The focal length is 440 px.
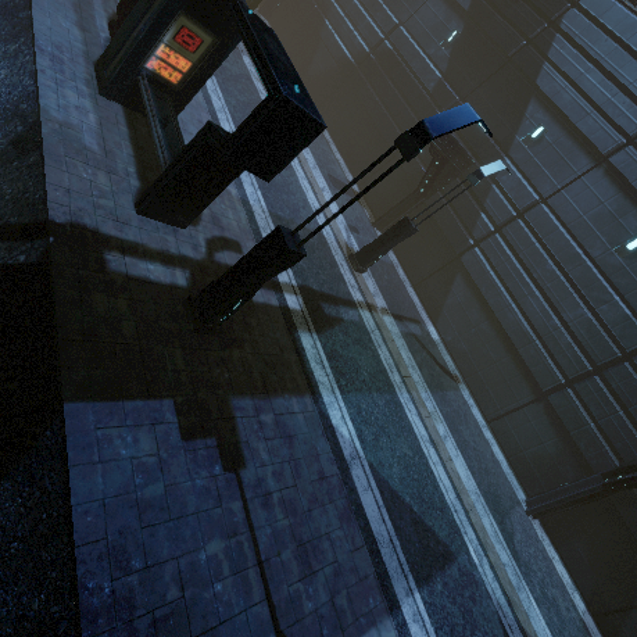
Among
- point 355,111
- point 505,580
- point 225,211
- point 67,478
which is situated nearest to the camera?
point 67,478

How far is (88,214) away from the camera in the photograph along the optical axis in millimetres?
7371

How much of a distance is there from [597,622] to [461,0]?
2397 cm

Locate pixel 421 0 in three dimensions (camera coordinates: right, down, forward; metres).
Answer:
(5.04, -15.66, 20.29)

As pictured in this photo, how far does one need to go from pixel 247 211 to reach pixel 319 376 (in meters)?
4.81

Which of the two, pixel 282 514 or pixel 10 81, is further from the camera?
pixel 10 81

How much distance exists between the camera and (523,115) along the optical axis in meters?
16.9

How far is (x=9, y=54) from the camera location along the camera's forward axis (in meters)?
8.54

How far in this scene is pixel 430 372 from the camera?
1536 cm

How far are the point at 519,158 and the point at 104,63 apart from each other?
14.8 m

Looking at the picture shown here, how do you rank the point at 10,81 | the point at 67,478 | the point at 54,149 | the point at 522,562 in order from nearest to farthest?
the point at 67,478, the point at 54,149, the point at 10,81, the point at 522,562

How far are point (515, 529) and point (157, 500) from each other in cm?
1166

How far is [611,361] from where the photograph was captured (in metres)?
14.6

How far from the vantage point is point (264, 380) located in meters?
8.65

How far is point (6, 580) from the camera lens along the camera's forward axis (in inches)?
194

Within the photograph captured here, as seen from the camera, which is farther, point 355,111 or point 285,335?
point 355,111

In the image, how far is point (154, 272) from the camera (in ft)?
25.9

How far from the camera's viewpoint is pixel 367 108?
21305mm

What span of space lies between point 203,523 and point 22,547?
205 cm

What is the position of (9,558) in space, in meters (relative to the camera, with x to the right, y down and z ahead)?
(-3.31, 2.52, 5.01)

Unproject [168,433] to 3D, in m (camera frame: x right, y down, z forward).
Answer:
(-2.14, 1.60, 6.51)

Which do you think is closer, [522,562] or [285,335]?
[285,335]

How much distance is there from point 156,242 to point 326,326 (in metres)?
4.94
